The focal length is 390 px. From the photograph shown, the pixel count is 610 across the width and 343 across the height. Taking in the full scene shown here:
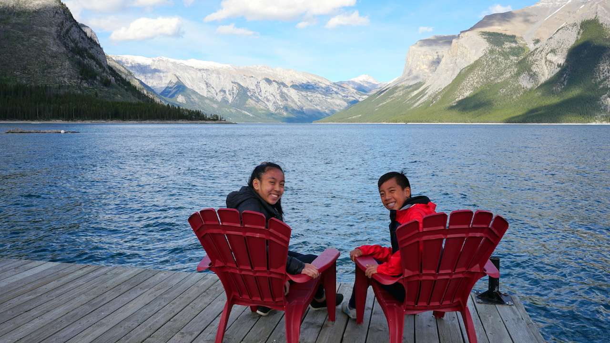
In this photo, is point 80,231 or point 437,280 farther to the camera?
point 80,231

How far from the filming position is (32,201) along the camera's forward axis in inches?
618

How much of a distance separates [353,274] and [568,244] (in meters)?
6.69

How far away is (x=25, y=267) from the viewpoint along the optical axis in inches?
234

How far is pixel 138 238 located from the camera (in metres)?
11.1

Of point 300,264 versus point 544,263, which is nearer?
point 300,264

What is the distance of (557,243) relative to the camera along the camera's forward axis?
11.0 metres

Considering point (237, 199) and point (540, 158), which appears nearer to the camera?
point (237, 199)

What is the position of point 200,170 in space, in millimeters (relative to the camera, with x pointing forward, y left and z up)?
(27656, 7441, 85)

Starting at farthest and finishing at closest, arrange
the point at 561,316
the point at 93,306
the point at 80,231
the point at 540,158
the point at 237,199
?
the point at 540,158 → the point at 80,231 → the point at 561,316 → the point at 93,306 → the point at 237,199

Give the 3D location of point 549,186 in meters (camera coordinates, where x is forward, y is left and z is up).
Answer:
(20.58, -13.01, -0.82)

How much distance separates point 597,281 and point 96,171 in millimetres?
26950

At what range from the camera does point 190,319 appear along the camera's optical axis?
4.34 metres

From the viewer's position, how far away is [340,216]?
1413 centimetres

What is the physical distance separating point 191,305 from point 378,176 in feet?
69.7

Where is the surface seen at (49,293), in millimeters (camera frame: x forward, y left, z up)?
(5020, 3310, -1579)

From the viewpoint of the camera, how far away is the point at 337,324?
4.20 metres

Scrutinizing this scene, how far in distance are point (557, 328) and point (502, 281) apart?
6.43 feet

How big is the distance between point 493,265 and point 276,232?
2238 millimetres

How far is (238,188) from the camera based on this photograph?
791 inches

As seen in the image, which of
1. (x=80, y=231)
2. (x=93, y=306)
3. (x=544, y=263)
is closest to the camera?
(x=93, y=306)

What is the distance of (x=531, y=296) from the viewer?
763 centimetres

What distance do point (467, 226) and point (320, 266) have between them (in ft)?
4.43
